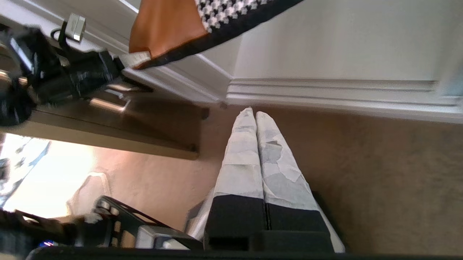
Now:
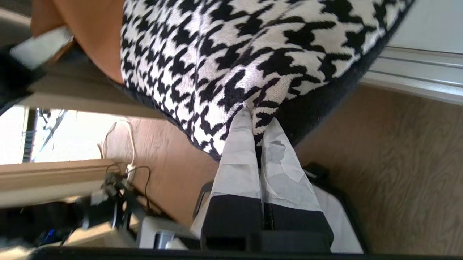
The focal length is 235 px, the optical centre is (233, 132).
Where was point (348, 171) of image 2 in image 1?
[316, 183]
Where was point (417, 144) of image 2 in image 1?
[363, 150]
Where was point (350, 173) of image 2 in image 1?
[318, 185]
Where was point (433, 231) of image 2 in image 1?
[391, 220]
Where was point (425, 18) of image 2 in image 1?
[347, 59]
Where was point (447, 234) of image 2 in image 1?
[400, 220]
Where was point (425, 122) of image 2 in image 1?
[365, 132]
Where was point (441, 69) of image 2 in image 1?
[364, 90]
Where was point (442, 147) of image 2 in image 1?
[381, 149]
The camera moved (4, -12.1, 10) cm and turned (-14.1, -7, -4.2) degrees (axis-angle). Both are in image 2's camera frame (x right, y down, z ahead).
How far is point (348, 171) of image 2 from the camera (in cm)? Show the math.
Same point in image 1: (316, 183)
Lens distortion: small
With the camera's turn undone = (316, 183) rotated by (14.1, 7, 4.2) degrees = (345, 133)
Shift in y = 133 - 171 = -38 px
Pixels from centre = 133 - 132 = 1 px
Depth = (focal length * move down - pixels from centre * move ahead) / shift = (235 * (-12.1) - 1 * 10) / (-38) = (-2843.5 - 10) / (-38) = -2853.5 / (-38) = 75.1 cm
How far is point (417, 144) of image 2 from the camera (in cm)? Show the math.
Same point in image 1: (363, 150)
Lens distortion: small
With the camera's turn undone = (363, 150) rotated by (14.1, 7, 4.2) degrees = (405, 102)
Shift in y = 102 - 144 = -42 px
Pixels from centre = 102 - 132 = -30 px
Depth = (focal length * move down - pixels from centre * move ahead) / shift = (235 * (-12.1) - (-30) * 10) / (-42) = (-2843.5 - (-300)) / (-42) = -2543.5 / (-42) = 60.6 cm
